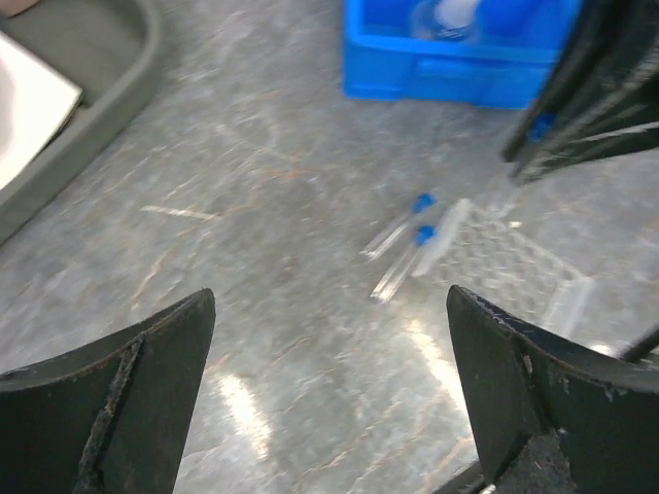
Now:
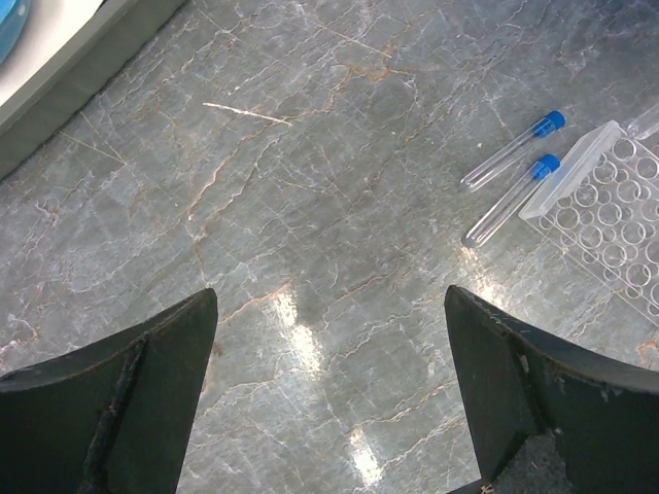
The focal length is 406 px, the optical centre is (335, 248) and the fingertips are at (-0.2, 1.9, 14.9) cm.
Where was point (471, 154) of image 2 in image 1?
[367, 230]
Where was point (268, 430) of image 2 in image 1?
out of view
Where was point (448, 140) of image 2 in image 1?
[349, 221]
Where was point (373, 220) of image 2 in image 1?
[296, 291]
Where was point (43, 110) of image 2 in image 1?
out of view
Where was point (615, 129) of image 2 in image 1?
[467, 203]
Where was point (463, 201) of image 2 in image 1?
[367, 268]
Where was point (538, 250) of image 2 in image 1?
[429, 300]
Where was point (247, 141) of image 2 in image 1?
[183, 236]
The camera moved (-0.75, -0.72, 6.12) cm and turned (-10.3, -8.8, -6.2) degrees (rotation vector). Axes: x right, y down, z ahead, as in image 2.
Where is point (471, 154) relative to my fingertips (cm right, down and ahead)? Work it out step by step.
In image 1: (367, 230)
Lens distortion: small
Corrected for the turn = (367, 230) rotated by (10.3, 8.8, 6.2) degrees = (439, 161)
Shift in x = 439 - 471 = -32 px
Pixels from centre = 439 - 335 = 104 px
Depth = (focal length * move right - pixels from centre * move ahead) / shift = (406 * (-0.75) - 104 * 6.12) / (-32) = (-304.5 - 636.48) / (-32) = -940.98 / (-32) = 29.4 cm
Right of the camera = (x - centre x) * depth / focal length = (471 - 335) * 29.4 / 406 = 9.8 cm
Down from the camera = (y - centre y) * depth / focal length = (154 - 248) * 29.4 / 406 = -6.8 cm
From the fingertips = (right, down, depth) - fingertips = (9.8, -6.8, 29.4) - (-0.2, 1.9, 14.9) = (10.0, -8.7, 14.5) cm
Between the fingers? no
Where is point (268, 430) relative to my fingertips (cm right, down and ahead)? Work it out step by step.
In image 1: out of view, so can't triangulate
Depth ~ 29.2 cm
Right of the camera = (x - centre x) * depth / focal length = (268 - 335) * 29.2 / 406 = -4.8 cm
Down from the camera = (y - centre y) * depth / focal length = (430 - 248) * 29.2 / 406 = 13.1 cm
From the fingertips = (right, down, depth) - fingertips = (-4.8, 13.1, 29.2) - (-0.2, 1.9, 14.9) = (-4.6, 11.2, 14.3) cm
Between the fingers? no
